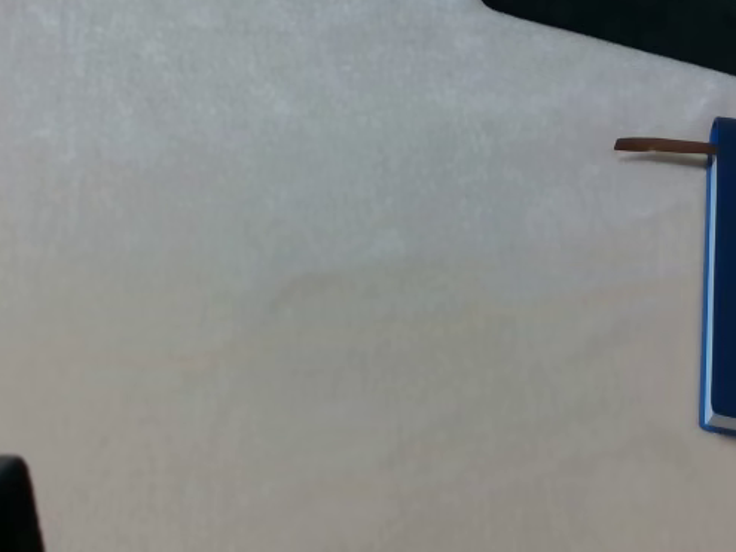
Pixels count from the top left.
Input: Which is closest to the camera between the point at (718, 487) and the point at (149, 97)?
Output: the point at (718, 487)
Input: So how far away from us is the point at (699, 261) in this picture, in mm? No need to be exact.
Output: 398mm
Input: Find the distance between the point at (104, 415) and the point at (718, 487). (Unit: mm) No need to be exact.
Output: 243mm
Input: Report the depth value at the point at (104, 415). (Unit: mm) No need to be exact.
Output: 369mm
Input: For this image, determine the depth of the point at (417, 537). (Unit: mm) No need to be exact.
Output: 341mm
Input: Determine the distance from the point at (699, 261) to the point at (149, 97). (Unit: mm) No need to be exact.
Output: 273mm
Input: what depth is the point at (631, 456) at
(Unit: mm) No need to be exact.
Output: 355mm
